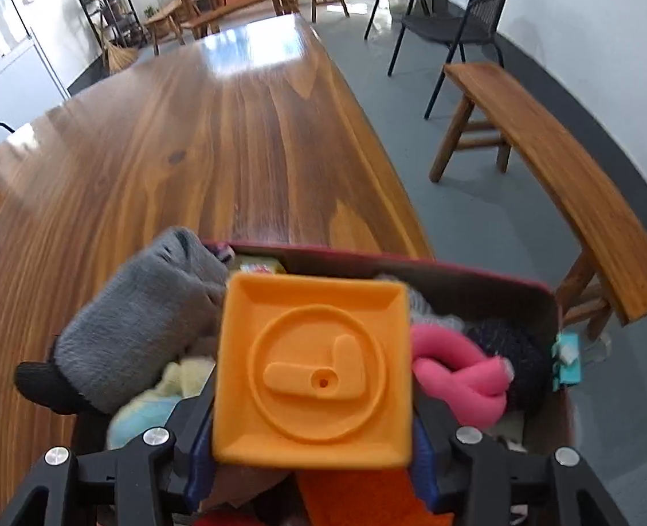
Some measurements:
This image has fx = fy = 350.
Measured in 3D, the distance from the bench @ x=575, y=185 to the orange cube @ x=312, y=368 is 33.8 inches.
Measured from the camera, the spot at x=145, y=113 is 18.0 inches away.
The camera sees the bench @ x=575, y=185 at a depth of 26.1 inches.
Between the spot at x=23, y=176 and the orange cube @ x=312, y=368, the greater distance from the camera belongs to the spot at x=23, y=176.
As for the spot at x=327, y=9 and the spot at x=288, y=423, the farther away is the spot at x=327, y=9.
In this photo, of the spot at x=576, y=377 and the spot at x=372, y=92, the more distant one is the spot at x=372, y=92.
